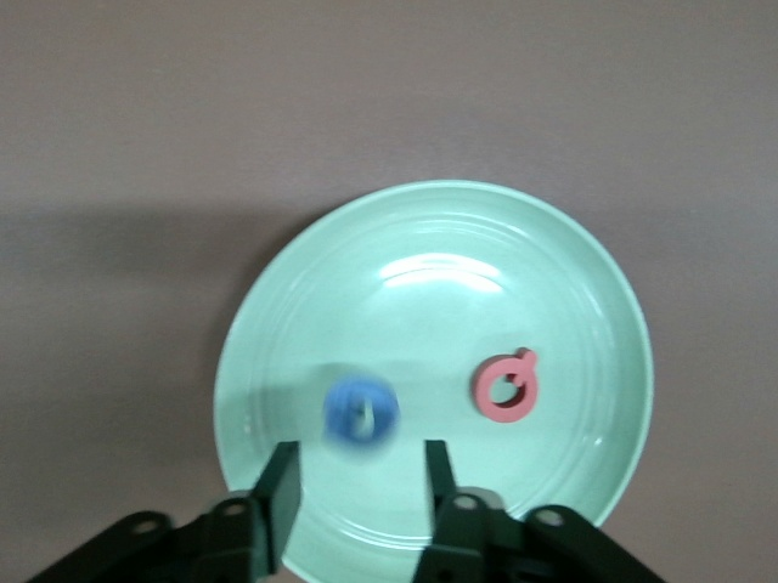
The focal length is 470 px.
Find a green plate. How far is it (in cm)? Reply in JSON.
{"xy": [422, 279], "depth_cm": 21.8}
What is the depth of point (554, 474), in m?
0.234
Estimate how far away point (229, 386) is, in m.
0.194
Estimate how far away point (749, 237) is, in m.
0.247
